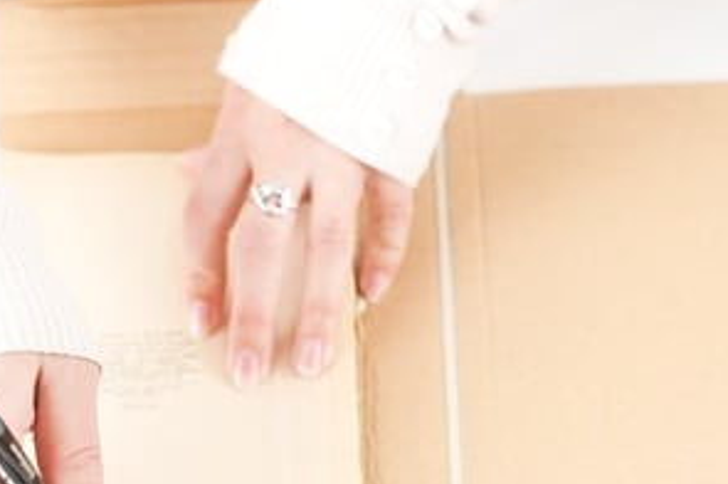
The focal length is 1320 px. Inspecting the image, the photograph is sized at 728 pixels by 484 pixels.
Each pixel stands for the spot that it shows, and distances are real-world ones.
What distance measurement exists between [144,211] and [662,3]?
1.00ft

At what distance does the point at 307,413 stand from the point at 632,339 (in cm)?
15

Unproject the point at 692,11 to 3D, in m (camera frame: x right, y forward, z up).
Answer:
(0.18, 0.72, 0.13)

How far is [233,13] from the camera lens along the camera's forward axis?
2.35ft

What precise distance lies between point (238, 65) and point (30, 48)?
0.14 metres

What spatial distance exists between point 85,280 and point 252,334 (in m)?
0.09

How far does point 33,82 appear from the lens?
2.31 ft

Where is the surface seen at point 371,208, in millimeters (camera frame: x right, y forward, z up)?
(4, 653, 16)

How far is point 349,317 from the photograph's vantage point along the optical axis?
613 mm

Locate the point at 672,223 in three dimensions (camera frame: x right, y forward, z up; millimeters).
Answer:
(152, 648, 9)

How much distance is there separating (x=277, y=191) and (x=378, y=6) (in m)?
0.10

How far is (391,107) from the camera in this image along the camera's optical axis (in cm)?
63

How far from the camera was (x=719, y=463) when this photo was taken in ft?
1.87

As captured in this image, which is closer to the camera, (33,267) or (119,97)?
(33,267)

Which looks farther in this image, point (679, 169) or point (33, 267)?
point (679, 169)

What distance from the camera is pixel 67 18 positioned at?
0.72 metres

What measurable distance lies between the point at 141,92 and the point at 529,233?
0.71 ft

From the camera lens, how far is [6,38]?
72 cm

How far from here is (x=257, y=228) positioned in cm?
63

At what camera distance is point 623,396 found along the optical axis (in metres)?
0.59
